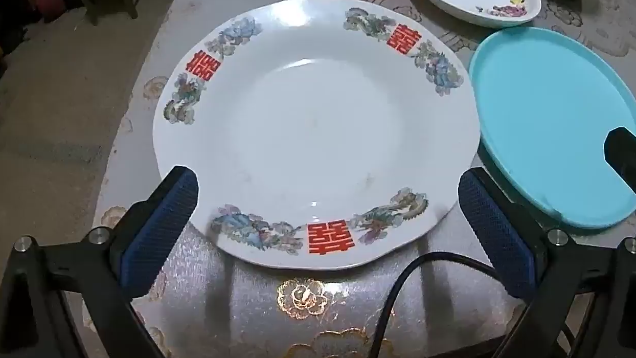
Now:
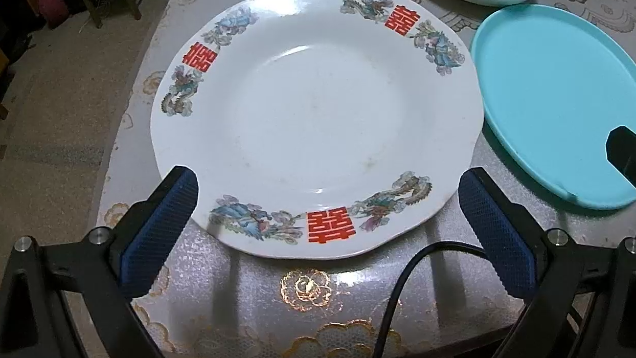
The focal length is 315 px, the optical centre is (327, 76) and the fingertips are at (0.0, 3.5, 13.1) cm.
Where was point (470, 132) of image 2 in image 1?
[465, 153]
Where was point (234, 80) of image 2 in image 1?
[237, 91]
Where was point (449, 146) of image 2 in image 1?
[444, 165]
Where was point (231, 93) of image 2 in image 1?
[233, 103]
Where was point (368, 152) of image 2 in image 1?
[366, 169]
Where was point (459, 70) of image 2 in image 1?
[457, 91]
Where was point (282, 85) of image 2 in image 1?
[284, 97]
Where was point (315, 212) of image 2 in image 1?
[315, 224]
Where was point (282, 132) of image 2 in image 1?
[283, 144]
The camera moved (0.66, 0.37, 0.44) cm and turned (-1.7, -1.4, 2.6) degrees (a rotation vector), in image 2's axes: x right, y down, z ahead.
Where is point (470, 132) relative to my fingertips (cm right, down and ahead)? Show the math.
In image 1: (465, 153)
Lens distortion: too large to triangulate
Estimated depth ≈ 14.9 cm
Right of the camera ≈ 7.4 cm
Down from the camera ≈ 2.9 cm
From the fingertips = (right, down, depth) − fingertips = (7.4, 2.9, 14.9) − (0.0, 3.5, 13.1) = (7.4, -0.6, 1.8) cm
Would the fingertips close on that exact spot? no
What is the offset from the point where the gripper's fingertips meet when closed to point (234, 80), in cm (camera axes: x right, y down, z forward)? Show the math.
In image 1: (237, 91)
Lens distortion: small
With the camera's turn undone = (237, 91) rotated by (1.7, 1.4, -2.6) degrees = (246, 85)
Parallax in x = 246 − 234 = 12 px
Pixels from centre = 246 − 327 = -81 px
Depth = (focal length × move right − pixels from centre × move ahead) ÷ parallax = (315 × 0.66 − (-81) × 0.44) ÷ 12 = (207.9 − (-35.64)) ÷ 12 = 243.54 ÷ 12 = 20.3 cm
Right of the camera = (x − centre x) × depth ÷ focal length = (234 − 327) × 20.3 ÷ 315 = -6.0 cm
Down from the camera = (y − centre y) × depth ÷ focal length = (80 − 76) × 20.3 ÷ 315 = 0.3 cm
From the fingertips = (right, down, depth) − fingertips = (-6.0, 0.3, 20.3) − (0.0, 3.5, 13.1) = (-6.0, -3.2, 7.2) cm
Would the fingertips close on that exact spot? no
